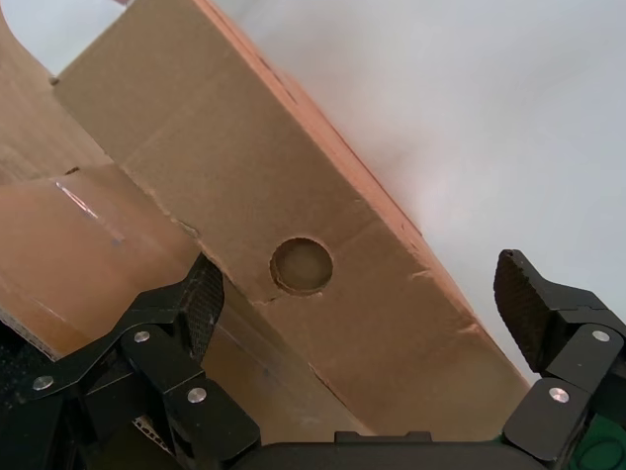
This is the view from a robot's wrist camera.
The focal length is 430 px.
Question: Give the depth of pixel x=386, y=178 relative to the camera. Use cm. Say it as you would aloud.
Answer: thirty-four centimetres

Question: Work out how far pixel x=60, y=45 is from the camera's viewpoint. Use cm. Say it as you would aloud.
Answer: thirty-two centimetres

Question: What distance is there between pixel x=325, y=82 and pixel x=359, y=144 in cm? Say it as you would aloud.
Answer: five centimetres

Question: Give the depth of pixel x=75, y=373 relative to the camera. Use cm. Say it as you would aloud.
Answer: ten centimetres

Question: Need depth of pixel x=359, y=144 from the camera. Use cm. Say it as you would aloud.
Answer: thirty-three centimetres

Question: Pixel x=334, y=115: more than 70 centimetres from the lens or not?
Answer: nope

